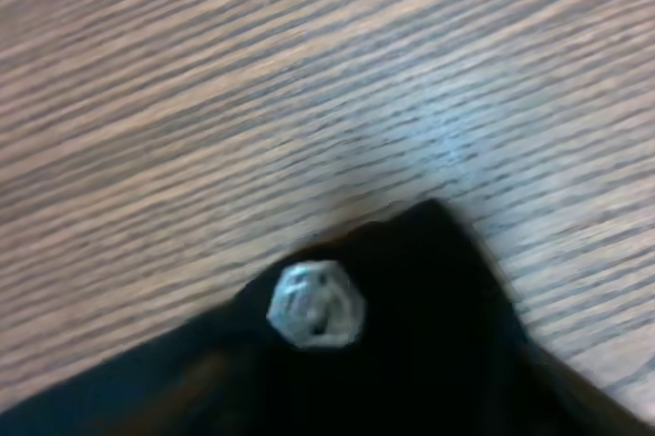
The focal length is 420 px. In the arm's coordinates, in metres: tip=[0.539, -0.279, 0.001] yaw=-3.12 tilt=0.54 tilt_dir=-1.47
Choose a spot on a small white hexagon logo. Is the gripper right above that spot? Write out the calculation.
Small white hexagon logo: pixel (315, 304)
Where the gripper would land: (387, 349)
Gap right in the picture: about -0.017 m
Gap up in the picture: about 0.010 m
Picture right, in the arm's axes = (cos(yaw), sin(yaw)) = (cos(-3.12), sin(-3.12)) = (-1.000, -0.022)
Picture up, in the arm's axes = (-sin(yaw), cos(yaw)) = (0.022, -1.000)
Move = gap right * picture right + gap up * picture up = -0.017 * (-1.000, -0.022) + 0.010 * (0.022, -1.000) = (0.017, -0.010) m
New position = tip + move = (0.539, -0.279) + (0.017, -0.010) = (0.556, -0.289) m
Distance to move = sqrt(0.017^2 + (-0.010)^2) = 0.01972 m
Lined up (within 0.02 m)? 0.01972 < 0.02, so yes
